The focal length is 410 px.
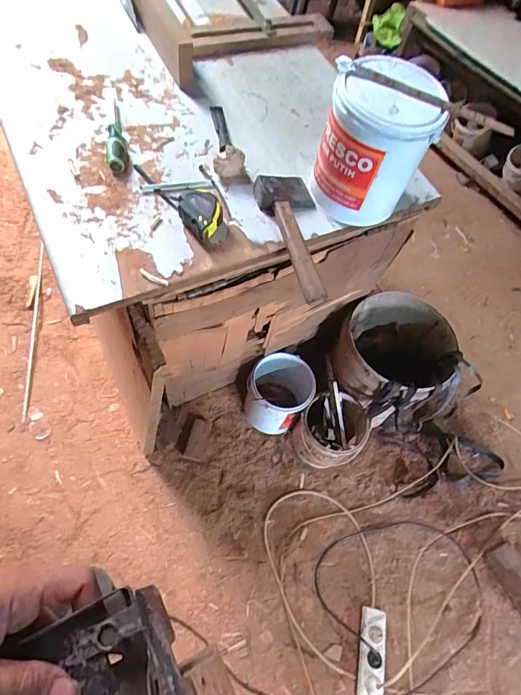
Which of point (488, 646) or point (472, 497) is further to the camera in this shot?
point (472, 497)

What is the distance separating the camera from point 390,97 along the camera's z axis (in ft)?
1.895

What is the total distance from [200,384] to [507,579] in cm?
99.8

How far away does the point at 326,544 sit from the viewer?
116.0 cm

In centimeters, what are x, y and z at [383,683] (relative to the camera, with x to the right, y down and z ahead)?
(28.5, 78.0, 96.4)

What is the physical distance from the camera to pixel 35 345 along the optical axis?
1.385 meters

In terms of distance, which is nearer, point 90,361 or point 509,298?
point 90,361

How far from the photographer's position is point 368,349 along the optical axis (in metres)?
1.261

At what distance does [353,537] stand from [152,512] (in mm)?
573

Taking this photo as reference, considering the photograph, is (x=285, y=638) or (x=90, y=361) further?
(x=90, y=361)

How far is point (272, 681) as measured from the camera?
1008 mm

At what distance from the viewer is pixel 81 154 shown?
28.59 inches

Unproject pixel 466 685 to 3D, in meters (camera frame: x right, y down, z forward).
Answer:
(0.513, 0.839, 1.031)

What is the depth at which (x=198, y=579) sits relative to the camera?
3.617ft

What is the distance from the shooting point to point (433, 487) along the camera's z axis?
124.7cm

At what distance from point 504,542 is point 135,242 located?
4.092ft

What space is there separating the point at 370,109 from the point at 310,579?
1094mm

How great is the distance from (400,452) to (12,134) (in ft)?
4.124

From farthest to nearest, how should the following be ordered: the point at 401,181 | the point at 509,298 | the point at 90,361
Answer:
the point at 509,298 > the point at 90,361 > the point at 401,181

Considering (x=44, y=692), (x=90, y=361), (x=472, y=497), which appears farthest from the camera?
(x=90, y=361)

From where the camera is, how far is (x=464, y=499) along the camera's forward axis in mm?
1234

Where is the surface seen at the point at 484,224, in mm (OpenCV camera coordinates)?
(916, -502, 1697)

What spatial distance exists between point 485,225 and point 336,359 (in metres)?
1.075
